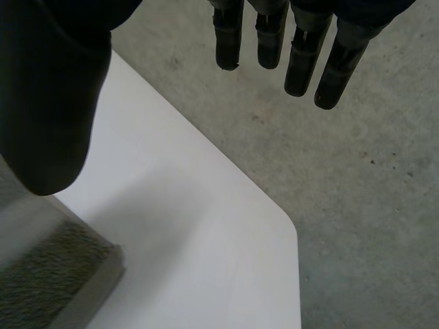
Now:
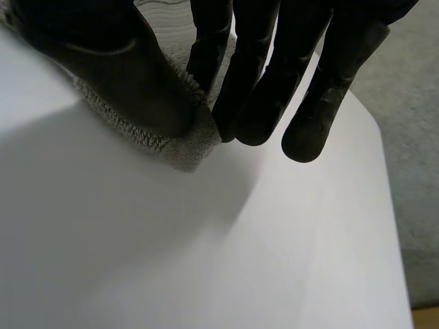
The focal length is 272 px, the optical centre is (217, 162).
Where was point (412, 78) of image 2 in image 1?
[318, 188]
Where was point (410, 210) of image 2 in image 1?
[339, 299]
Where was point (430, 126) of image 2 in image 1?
[339, 226]
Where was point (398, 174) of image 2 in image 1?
[322, 267]
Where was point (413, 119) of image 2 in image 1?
[325, 221]
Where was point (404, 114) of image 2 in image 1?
[317, 216]
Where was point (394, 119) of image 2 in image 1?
[310, 220]
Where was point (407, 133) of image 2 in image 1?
[323, 232]
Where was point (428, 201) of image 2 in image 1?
[352, 291]
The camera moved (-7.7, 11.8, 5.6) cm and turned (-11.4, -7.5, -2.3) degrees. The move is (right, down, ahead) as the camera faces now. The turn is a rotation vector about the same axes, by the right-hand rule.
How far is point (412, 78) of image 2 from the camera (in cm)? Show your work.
Match in image 1: (318, 188)
Lens distortion: small
Without the rotation = (318, 188) rotated by (11.4, 7.5, 2.3) degrees = (361, 139)
Parallax in y = 139 - 78 = 61 px
Pixels from centre = 139 - 162 = -23 px
Depth = (focal length * move down - pixels from centre * move ahead) / parallax = (272 * 11.8 - (-23) * 5.6) / 61 = (3209.6 - (-128.8)) / 61 = 3338.4 / 61 = 54.7 cm
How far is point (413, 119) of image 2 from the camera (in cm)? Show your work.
Match in image 1: (325, 221)
Lens distortion: small
Without the rotation = (325, 221) rotated by (11.4, 7.5, 2.3) degrees = (364, 173)
Parallax in y = 173 - 119 = 54 px
Pixels from centre = 173 - 162 = 11 px
Depth = (focal length * move down - pixels from centre * move ahead) / parallax = (272 * 11.8 - 11 * 5.6) / 54 = (3209.6 - 61.6) / 54 = 3148 / 54 = 58.3 cm
